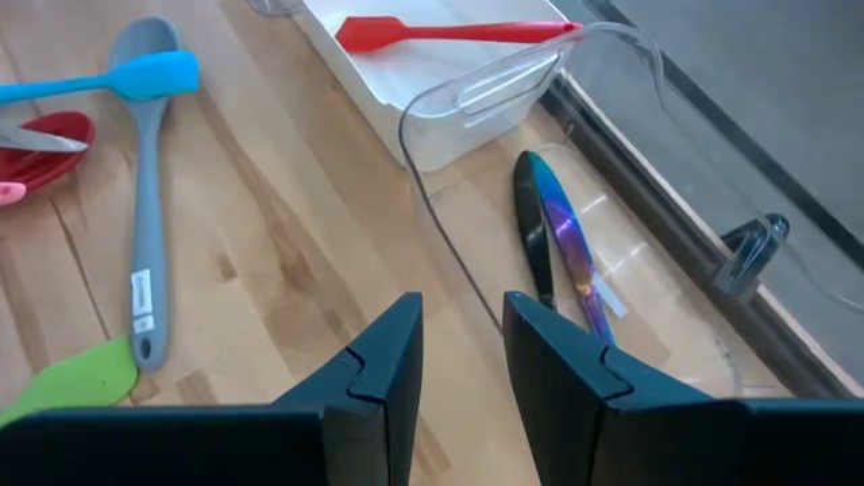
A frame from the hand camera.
Seen from the wrist camera, if the arm fetches the iridescent utensil @ (562, 220) and brings it back to the gripper's starting point, is the trip out a move to the left? -> no
Turning the photo upside down by flipping it top to bottom, on which side would the teal handle @ (22, 92) appear, right or left? -> left
Would the iridescent utensil @ (562, 220) be left of centre in a horizontally flipped copy of this image? -> yes
If the red spatula @ (367, 33) drifted to the right in the image and the teal handle @ (22, 92) didn't move, would the two get closer horizontally? -> no
In a per-half count of items, which half's total, left or right, does the slim teal-handled utensil @ (157, 74) not add to? -> right
To tap the red spatula @ (367, 33) on the edge farthest from the gripper, which edge should the gripper aim for, right or left as seen by the camera? -> left
